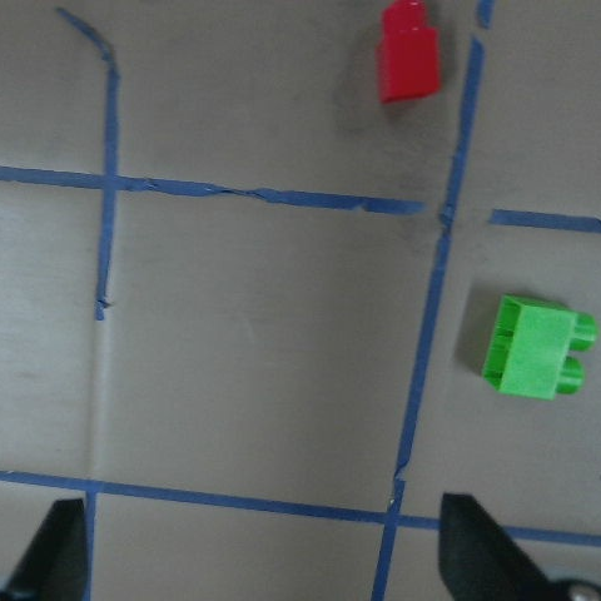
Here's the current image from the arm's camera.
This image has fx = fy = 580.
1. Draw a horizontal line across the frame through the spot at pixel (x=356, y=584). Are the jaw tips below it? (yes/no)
no
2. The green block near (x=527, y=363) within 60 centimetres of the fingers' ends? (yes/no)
yes
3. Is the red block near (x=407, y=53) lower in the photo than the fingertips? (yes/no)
no
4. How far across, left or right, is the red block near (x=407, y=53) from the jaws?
10 centimetres to the right
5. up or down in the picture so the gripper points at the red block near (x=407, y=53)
up
